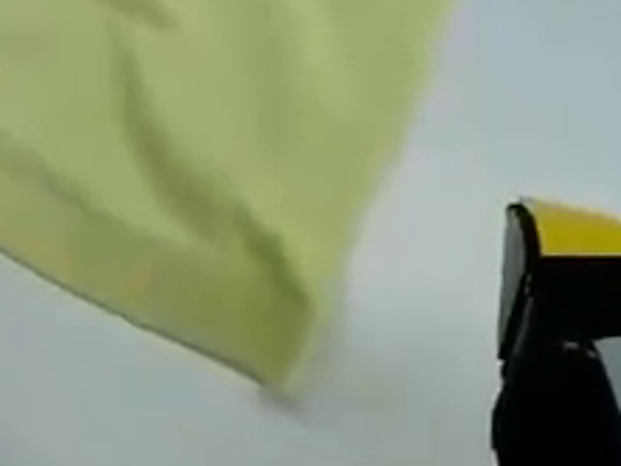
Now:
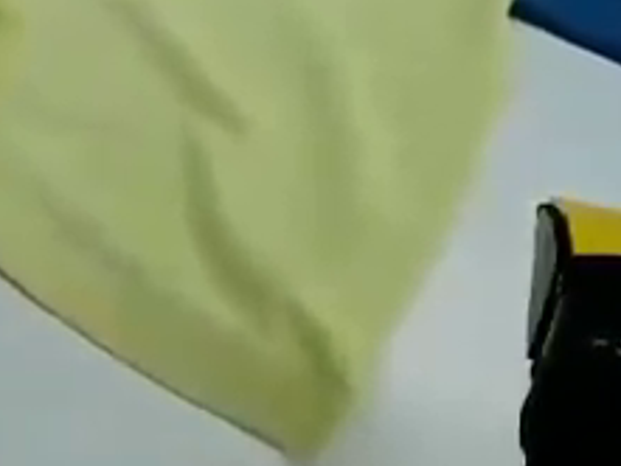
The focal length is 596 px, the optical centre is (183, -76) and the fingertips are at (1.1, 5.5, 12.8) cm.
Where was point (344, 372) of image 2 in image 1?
[303, 284]
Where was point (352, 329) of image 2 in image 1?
[307, 236]
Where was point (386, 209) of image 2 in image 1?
[333, 103]
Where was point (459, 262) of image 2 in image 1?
[419, 159]
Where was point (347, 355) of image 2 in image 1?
[302, 263]
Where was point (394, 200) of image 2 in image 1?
[342, 94]
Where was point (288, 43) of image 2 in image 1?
out of view
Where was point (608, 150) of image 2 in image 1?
[573, 29]
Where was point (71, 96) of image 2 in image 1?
out of view
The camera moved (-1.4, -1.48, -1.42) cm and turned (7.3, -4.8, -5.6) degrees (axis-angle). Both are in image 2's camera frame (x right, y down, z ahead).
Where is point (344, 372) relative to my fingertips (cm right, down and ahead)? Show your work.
Match in image 1: (303, 284)
Lens distortion: too large to triangulate
Estimated depth ~ 13.4 cm
Right of the camera ~ 4.7 cm
Down from the camera ~ 13.2 cm
Offset = (right, down, depth) - fingertips = (4.7, 13.2, 13.4) - (1.1, 5.5, 12.8) = (3.6, 7.7, 0.6) cm
Between the fingers? no
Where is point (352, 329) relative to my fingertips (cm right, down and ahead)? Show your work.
Match in image 1: (307, 236)
Lens distortion: too large to triangulate
Estimated depth ~ 14.7 cm
Right of the camera ~ 5.2 cm
Down from the camera ~ 12.5 cm
Offset = (right, down, depth) - fingertips = (5.2, 12.5, 14.7) - (1.1, 5.5, 12.8) = (4.1, 7.0, 1.9) cm
Between the fingers? no
